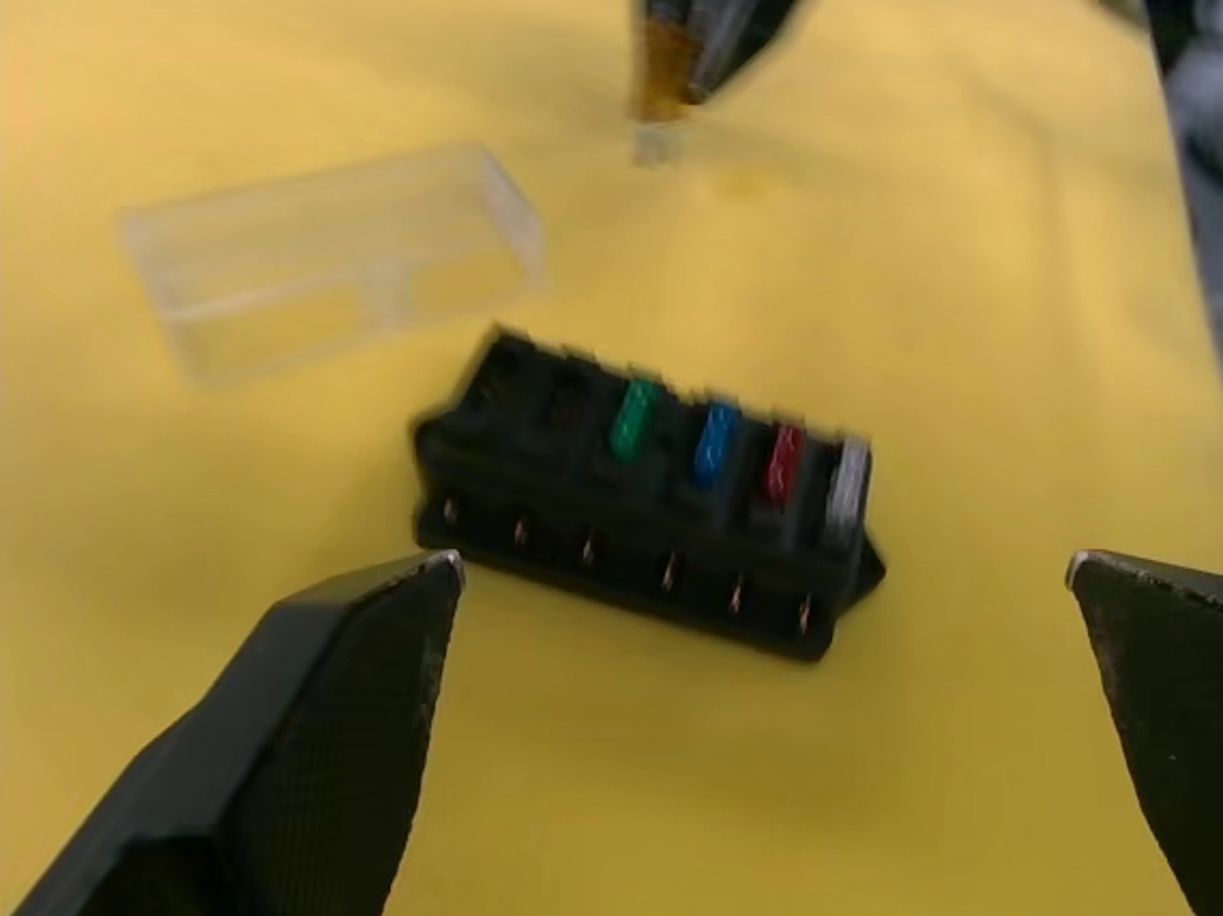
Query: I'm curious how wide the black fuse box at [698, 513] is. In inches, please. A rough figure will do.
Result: 2 in
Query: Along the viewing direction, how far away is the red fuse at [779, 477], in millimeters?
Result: 165 mm
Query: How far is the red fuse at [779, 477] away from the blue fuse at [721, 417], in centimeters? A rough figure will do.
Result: 2 cm
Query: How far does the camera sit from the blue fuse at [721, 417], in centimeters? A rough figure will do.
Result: 17 cm
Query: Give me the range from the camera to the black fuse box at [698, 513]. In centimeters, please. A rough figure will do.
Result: 16 cm
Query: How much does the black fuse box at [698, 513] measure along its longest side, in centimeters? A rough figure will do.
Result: 11 cm
